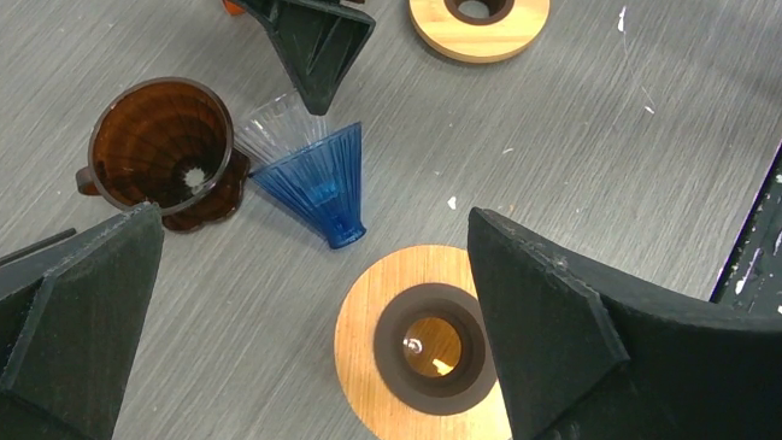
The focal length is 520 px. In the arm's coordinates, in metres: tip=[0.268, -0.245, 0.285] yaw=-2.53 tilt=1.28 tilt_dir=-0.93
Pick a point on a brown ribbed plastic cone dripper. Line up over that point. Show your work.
Brown ribbed plastic cone dripper: at (166, 160)
Spot straight below the gripper: (352, 318)
Gap right in the picture ≈ -0.150 m
Gap up in the picture ≈ 0.122 m
Picture right, in the arm's axes = (cos(yaw), sin(yaw)) = (cos(-2.53), sin(-2.53)) = (-0.819, -0.574)
Picture up, in the arm's axes = (-sin(yaw), cos(yaw)) = (0.574, -0.819)
Move = gap right × picture right + gap up × picture up = -0.150 × (-0.819, -0.574) + 0.122 × (0.574, -0.819) = (0.193, -0.014) m
New position = tip + move = (0.268, -0.245) + (0.193, -0.014) = (0.461, -0.259) m
Distance to move = √(0.193² + (-0.014)²) = 0.194 m
Lined up before moving (within 0.02 m)? 0.194 ≥ 0.02, so no
